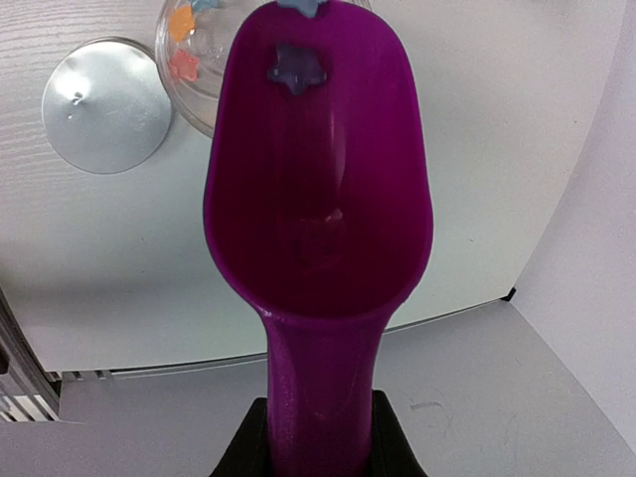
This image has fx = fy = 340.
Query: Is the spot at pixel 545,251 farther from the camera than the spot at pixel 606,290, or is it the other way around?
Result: spot at pixel 545,251
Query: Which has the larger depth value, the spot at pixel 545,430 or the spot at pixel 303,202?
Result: spot at pixel 545,430
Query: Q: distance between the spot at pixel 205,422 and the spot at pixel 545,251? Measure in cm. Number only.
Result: 58.5
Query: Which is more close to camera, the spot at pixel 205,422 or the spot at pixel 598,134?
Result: spot at pixel 205,422
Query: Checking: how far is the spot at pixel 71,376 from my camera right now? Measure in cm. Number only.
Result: 31.1
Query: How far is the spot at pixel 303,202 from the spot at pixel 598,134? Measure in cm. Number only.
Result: 54.3
